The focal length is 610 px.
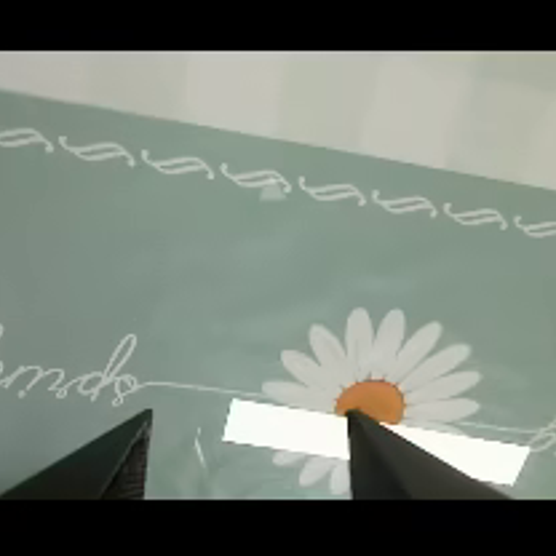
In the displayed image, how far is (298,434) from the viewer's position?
342 millimetres

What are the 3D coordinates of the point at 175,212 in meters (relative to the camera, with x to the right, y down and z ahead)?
(-0.049, -0.031, 0.289)

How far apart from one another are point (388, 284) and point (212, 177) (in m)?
0.103

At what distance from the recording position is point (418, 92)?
0.281 m

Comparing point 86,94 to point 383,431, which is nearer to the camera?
point 383,431

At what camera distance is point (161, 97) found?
0.270m

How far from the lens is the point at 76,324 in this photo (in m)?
0.306

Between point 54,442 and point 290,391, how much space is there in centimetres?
13.4

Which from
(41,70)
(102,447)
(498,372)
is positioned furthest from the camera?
(498,372)

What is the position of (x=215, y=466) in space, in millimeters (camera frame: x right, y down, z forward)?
(-36, 109, 347)

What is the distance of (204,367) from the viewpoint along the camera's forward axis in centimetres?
32.1

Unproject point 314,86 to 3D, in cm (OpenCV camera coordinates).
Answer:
(1.6, -8.4, 27.5)

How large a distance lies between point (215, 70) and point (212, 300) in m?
0.108

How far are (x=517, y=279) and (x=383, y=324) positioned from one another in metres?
0.071

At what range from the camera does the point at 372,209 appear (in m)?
0.298

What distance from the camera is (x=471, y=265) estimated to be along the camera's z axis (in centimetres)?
31.5

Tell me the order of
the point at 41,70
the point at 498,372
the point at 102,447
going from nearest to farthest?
the point at 102,447, the point at 41,70, the point at 498,372

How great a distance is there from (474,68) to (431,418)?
0.183 metres

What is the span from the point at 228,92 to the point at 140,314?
116mm

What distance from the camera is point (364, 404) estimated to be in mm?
338

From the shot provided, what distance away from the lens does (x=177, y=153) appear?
279mm

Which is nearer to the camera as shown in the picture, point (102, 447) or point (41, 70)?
point (102, 447)

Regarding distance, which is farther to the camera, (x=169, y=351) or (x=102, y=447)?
(x=169, y=351)
